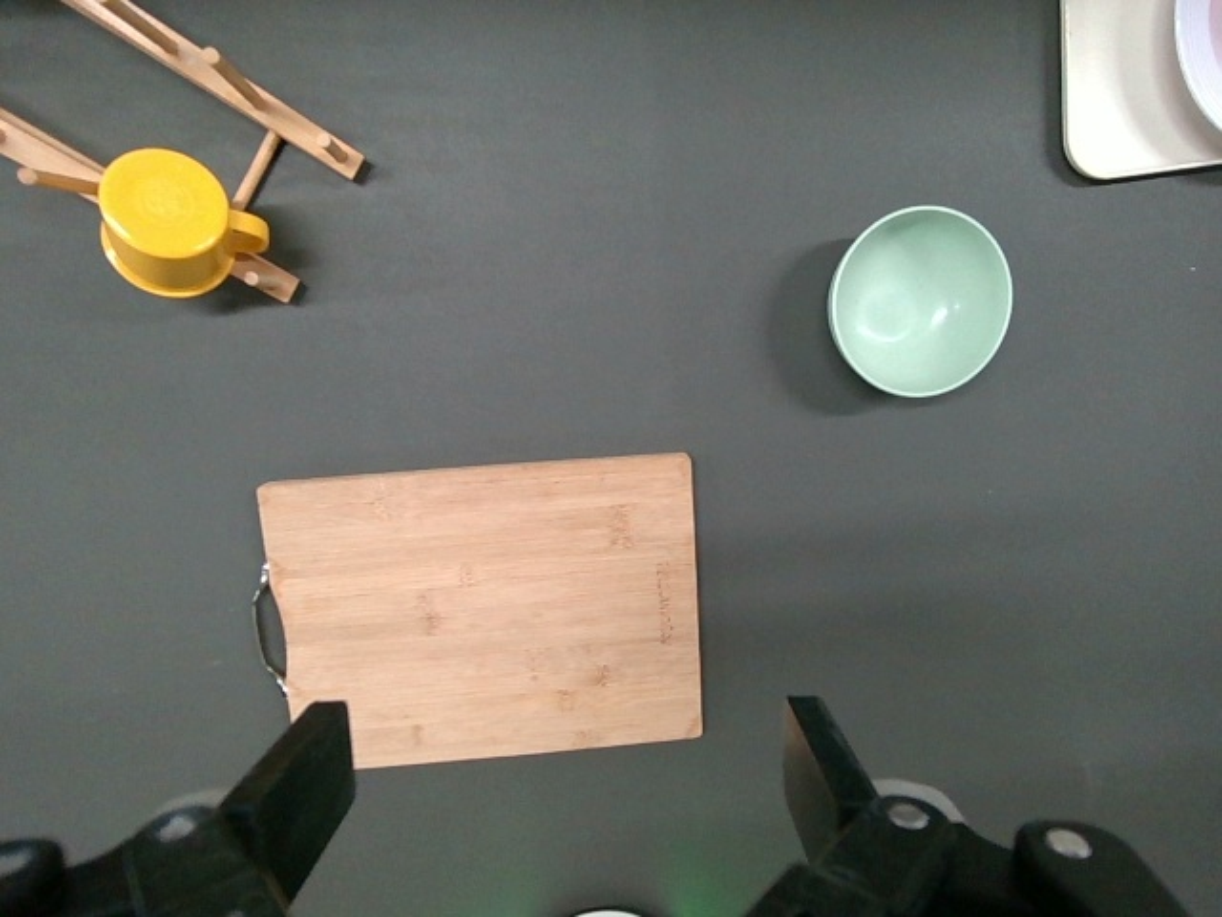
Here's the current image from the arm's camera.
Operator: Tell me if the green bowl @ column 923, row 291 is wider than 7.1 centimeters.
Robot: yes
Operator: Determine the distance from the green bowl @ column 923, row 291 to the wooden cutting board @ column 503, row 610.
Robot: Approximately 41.1 centimeters.
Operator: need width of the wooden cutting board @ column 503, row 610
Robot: The wooden cutting board @ column 503, row 610: about 32.4 centimeters.
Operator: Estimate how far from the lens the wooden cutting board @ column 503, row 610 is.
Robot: The camera is 58.5 centimeters from the wooden cutting board @ column 503, row 610.
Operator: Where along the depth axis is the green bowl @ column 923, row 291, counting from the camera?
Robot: I'd estimate 57.0 centimeters.
